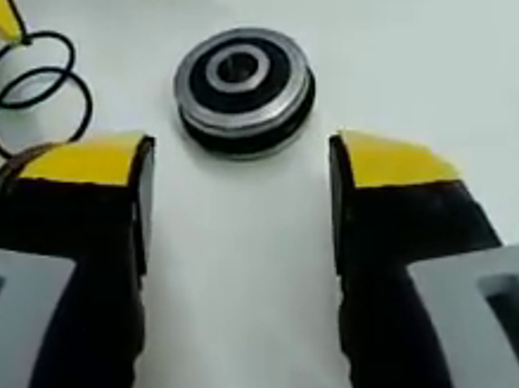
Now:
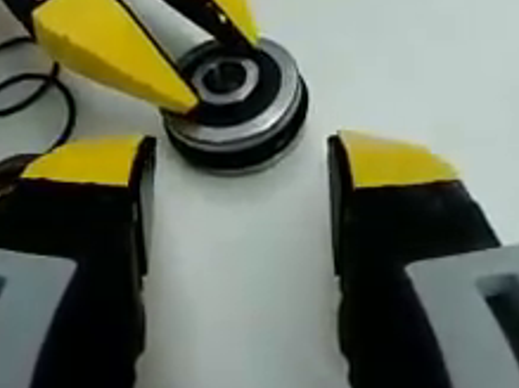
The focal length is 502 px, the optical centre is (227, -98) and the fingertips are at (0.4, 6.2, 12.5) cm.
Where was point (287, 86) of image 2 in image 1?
[296, 76]
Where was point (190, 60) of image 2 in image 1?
[205, 50]
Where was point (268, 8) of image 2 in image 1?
[278, 3]
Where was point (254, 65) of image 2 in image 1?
[265, 55]
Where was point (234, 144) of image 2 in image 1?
[245, 130]
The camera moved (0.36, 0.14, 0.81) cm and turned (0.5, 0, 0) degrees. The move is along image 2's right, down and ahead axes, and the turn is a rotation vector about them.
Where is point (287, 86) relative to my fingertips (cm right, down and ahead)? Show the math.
In image 1: (296, 76)
Lens distortion: small
Corrected for the turn = (296, 76) rotated by (-0.5, 0, 0) degrees = (296, 81)
Parallax in x = 296 − 287 = 9 px, too small to triangulate
Depth ≈ 13.1 cm
Right of the camera ≈ 1.7 cm
Down from the camera ≈ 5.1 cm
From the fingertips = (right, down, depth) − fingertips = (1.7, 5.1, 13.1) − (0.4, 6.2, 12.5) = (1.3, -1.1, 0.6) cm
Is that point where the fingertips would close? maybe
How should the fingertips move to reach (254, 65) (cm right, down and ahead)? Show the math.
In image 1: (265, 55)
Lens distortion: small
Corrected for the turn = (265, 55) rotated by (-0.5, 0, 0) degrees = (265, 60)
Parallax in x = 265 − 254 = 11 px
Pixels from centre = 265 − 227 = 38 px
Depth = (focal length × move right − pixels from centre × move ahead) / parallax = (502 × 0.36 − 38 × 0.81) / 11 = (180.72 − 30.78) / 11 = 149.94 / 11 = 13.6 cm
Right of the camera ≈ 0.8 cm
Down from the camera ≈ 4.6 cm
From the fingertips = (right, down, depth) − fingertips = (0.8, 4.6, 13.6) − (0.4, 6.2, 12.5) = (0.4, -1.6, 1.1) cm
Is that point where the fingertips would close? maybe
